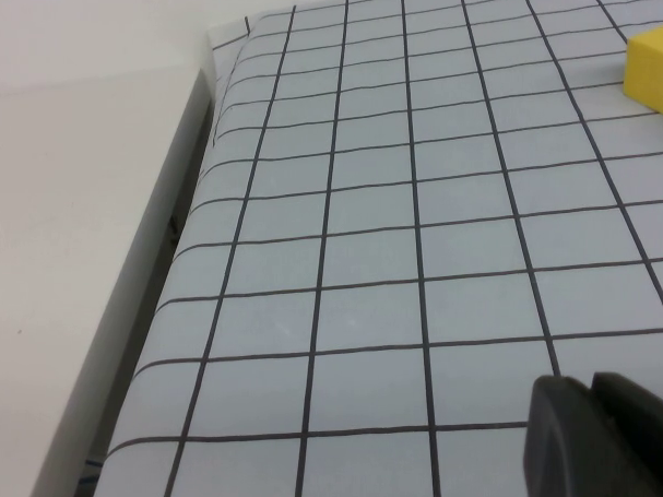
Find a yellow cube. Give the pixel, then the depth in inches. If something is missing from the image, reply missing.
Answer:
(653, 68), 14.6 inches
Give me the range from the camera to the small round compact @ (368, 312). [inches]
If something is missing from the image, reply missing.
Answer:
missing
